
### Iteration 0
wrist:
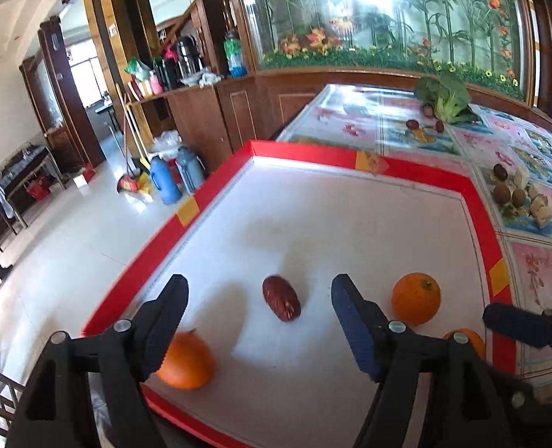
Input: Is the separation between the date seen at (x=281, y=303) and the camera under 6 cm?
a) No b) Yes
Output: a
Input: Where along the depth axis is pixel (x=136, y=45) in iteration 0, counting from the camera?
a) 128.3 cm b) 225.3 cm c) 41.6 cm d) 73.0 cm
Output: a

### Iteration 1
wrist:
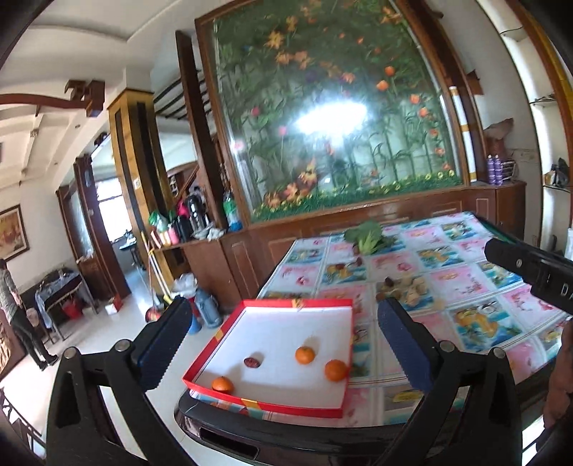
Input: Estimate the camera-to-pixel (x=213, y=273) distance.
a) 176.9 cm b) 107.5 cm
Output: a
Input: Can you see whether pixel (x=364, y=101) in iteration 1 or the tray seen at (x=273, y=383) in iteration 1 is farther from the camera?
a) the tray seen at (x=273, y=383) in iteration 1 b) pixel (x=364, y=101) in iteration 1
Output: b
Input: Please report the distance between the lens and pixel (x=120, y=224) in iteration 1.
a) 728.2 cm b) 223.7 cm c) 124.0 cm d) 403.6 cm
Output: d
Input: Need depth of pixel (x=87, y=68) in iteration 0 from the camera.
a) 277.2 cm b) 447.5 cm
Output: a
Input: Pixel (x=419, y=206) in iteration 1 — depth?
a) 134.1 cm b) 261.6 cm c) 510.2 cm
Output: a
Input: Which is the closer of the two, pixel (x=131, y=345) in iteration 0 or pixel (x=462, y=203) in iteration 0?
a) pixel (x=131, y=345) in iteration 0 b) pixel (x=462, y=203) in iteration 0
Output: a
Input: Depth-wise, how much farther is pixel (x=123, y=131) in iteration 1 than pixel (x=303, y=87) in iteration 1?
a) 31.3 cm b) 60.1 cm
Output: a
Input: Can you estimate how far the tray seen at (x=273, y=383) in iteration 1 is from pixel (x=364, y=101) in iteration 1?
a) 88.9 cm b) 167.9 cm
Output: b
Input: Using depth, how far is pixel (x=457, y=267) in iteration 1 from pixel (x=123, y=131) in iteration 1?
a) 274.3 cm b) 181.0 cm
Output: a
